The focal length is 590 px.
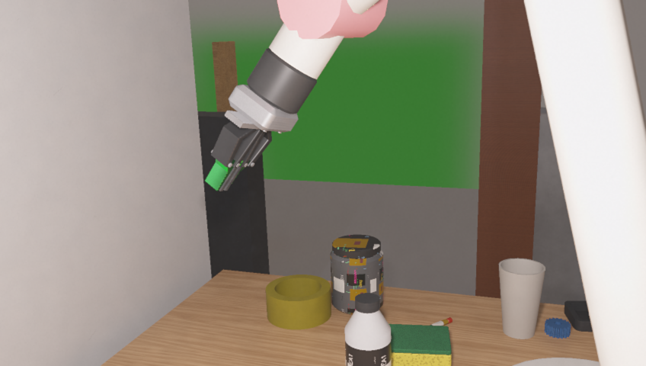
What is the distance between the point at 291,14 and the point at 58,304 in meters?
0.529

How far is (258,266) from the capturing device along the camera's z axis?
2.398 meters

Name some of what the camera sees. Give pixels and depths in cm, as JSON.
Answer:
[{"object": "sponge", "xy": [420, 345], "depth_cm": 79.2}, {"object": "jar", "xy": [356, 270], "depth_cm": 93.9}, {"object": "bottle", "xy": [368, 334], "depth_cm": 70.0}]

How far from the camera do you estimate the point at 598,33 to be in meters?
0.351

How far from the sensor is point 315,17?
0.525m

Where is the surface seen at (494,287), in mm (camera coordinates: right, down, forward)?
(813, 496, 2807)

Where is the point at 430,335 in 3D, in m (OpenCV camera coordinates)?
(0.149, 0.210, 0.819)

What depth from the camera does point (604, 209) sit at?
36.5cm

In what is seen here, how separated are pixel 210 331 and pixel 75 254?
23.6cm

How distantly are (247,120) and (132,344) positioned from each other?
19.75 inches

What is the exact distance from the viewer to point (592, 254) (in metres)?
0.377

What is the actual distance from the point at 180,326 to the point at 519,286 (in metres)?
0.522

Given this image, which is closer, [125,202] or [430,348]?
[430,348]

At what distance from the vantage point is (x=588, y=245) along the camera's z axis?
0.378m

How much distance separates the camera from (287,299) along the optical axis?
91.8 centimetres

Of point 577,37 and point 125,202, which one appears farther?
point 125,202

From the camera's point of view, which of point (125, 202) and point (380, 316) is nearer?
point (380, 316)

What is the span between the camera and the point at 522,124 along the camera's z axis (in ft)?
8.507
